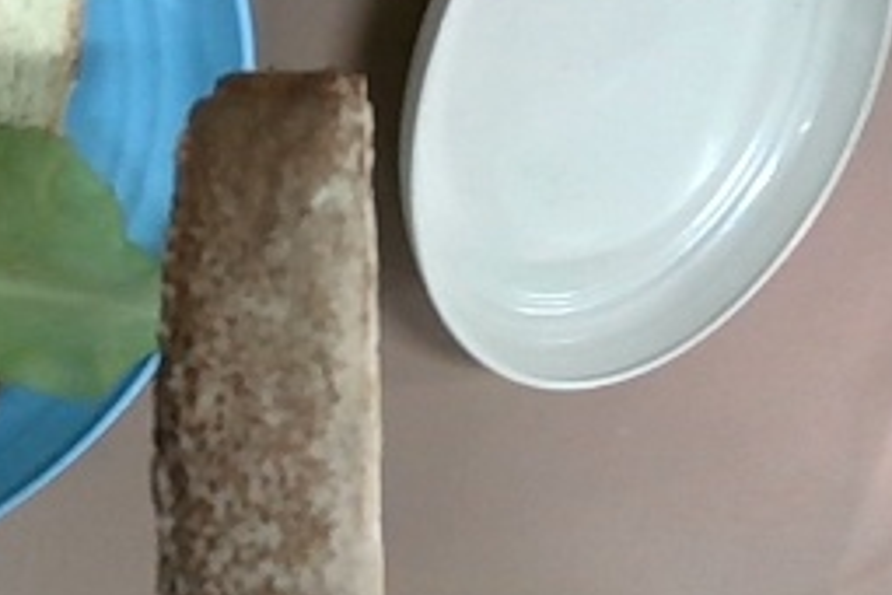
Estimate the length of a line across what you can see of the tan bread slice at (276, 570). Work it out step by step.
Physical span ≈ 1.9 cm
Edge pixels: (160, 572), (380, 569)
Apparent span = sqrt((380 - 160)^2 + (572 - 569)^2) = 220 px
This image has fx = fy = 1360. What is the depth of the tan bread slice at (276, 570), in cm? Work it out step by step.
Depth = focal length * physical span / apparent span = 1360 * 1.9 / 220 = 11.7 cm
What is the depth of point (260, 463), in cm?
11.5
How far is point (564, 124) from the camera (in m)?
0.410
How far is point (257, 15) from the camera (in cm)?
33.3
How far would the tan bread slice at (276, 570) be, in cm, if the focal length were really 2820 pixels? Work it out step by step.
Depth = focal length * physical span / apparent span = 2820 * 1.9 / 220 = 24.4 cm
